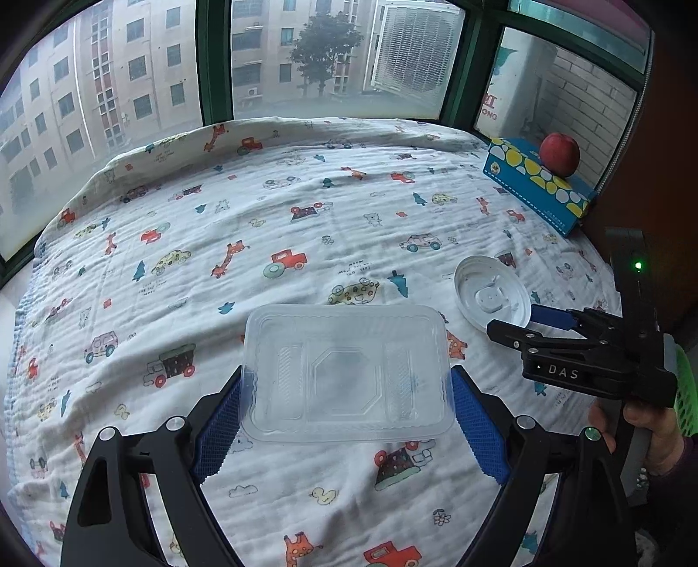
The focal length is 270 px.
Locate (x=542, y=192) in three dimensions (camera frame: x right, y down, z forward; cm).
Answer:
(35.0, -18.9, 36.6)

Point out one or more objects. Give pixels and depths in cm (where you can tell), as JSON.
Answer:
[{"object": "clear plastic tray", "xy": [344, 371]}, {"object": "cartoon-print blanket", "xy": [305, 227], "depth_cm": 29.8}]

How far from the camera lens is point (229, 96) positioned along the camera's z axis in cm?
33.0

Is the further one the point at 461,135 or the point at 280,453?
the point at 461,135

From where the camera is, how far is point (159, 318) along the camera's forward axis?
0.208 metres

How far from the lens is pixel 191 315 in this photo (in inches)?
8.39

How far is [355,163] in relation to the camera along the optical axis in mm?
409

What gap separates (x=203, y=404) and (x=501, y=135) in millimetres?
1074

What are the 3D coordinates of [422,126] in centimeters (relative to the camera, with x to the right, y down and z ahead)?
(17.5, -40.5, 53.0)

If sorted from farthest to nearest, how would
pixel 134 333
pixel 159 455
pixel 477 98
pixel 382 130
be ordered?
pixel 477 98 → pixel 382 130 → pixel 134 333 → pixel 159 455

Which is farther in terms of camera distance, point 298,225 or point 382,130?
point 382,130

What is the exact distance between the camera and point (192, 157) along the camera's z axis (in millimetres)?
350

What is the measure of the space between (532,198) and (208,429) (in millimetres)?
555

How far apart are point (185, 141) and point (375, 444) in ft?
1.580

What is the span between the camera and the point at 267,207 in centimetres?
31.2

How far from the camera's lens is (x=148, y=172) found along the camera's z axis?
1.044 ft

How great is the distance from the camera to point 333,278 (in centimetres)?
25.6

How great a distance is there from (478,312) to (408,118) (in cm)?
58.6
